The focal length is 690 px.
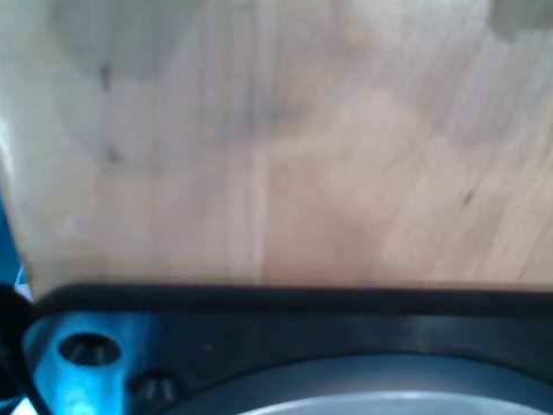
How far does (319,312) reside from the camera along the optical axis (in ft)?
0.44

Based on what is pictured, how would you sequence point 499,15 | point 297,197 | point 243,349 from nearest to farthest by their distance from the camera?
point 499,15
point 297,197
point 243,349

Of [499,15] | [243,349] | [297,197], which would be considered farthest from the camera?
[243,349]

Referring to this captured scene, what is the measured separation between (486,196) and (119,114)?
63 mm

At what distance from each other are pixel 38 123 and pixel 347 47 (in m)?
0.05

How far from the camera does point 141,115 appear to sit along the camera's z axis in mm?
106

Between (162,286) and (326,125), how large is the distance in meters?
0.05

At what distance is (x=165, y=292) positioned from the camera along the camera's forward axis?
13.5 cm

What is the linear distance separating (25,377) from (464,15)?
109 millimetres

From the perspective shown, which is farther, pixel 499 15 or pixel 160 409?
pixel 160 409

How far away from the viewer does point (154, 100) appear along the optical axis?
10.4 centimetres

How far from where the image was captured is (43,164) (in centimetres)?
11.2

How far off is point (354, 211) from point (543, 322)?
0.05m

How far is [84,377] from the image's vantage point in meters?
0.14

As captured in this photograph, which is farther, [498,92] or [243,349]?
[243,349]

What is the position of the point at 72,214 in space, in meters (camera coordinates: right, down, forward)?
(-0.035, 0.001, 0.120)

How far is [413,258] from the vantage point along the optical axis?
0.13 m

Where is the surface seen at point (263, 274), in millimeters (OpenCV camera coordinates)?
(-2, 13, 132)

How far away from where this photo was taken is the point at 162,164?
4.44 inches

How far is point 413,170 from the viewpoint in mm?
115

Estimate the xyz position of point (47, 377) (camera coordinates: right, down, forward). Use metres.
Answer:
(-0.046, 0.034, 0.144)

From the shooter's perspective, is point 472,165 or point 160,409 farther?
point 160,409
